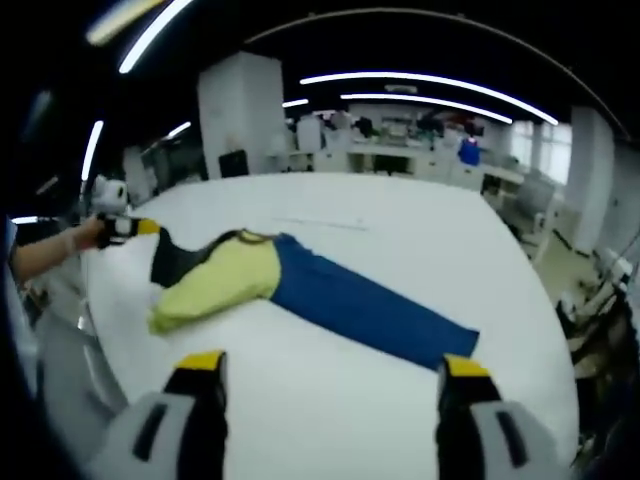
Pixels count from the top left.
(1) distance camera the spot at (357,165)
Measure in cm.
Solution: Approx. 261.2 centimetres.
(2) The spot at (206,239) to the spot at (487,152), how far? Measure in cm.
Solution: Approx. 464.1 centimetres.
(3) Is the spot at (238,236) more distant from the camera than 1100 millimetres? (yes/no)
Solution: No.
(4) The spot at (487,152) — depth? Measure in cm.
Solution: Approx. 284.2 centimetres.
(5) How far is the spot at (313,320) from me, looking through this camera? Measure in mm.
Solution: Approx. 291 millimetres.
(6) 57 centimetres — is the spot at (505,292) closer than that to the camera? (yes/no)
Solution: Yes.
